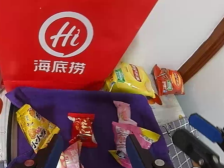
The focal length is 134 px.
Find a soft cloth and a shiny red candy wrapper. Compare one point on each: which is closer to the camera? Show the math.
Soft cloth: pixel (92, 104), depth ≈ 31.1 cm
Shiny red candy wrapper: pixel (83, 130), depth ≈ 25.1 cm
Depths: 25.1 < 31.1
Answer: shiny red candy wrapper
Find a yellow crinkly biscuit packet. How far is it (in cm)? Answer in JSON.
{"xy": [36, 128], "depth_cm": 19.8}
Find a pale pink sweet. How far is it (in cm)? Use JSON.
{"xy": [124, 113], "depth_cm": 30.8}
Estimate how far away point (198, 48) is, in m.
0.428
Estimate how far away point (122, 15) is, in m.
0.165
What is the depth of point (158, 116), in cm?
38.9
